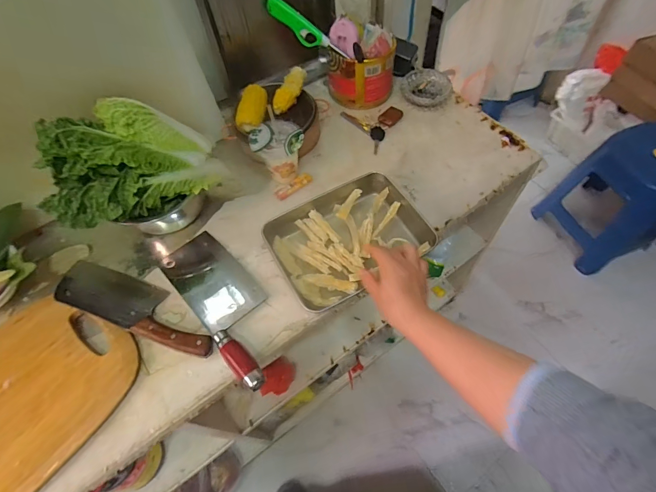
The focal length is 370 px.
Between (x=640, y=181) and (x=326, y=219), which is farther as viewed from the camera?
(x=640, y=181)

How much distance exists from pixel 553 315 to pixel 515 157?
82.2 cm

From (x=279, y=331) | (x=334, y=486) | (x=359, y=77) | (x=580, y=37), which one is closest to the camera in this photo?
(x=279, y=331)

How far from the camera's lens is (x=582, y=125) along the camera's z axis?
1.50 m

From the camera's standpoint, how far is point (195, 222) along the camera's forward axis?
671 millimetres

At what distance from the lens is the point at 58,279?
62.2cm

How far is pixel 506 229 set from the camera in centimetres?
153.4

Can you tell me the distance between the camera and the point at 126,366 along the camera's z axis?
21.21 inches

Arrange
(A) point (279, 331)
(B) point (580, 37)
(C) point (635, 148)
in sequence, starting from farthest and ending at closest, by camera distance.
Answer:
(B) point (580, 37) > (C) point (635, 148) > (A) point (279, 331)

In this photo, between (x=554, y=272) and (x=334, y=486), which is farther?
(x=554, y=272)

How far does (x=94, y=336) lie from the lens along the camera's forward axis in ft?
1.89

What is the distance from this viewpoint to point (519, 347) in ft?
4.08

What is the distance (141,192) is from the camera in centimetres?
56.1

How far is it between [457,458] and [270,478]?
0.54m

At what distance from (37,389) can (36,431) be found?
0.178ft

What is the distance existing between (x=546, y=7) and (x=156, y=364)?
1427 mm

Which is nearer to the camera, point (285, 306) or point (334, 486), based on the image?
point (285, 306)

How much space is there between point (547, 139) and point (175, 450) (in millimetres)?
1819

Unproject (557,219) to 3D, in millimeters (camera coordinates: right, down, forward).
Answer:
(889, -101, 1380)

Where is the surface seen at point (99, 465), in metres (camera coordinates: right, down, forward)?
(-0.293, 0.282, 0.492)

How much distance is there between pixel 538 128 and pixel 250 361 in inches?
67.31

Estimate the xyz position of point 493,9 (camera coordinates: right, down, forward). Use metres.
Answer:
(0.462, -0.658, 1.004)

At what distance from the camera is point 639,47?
1.26m
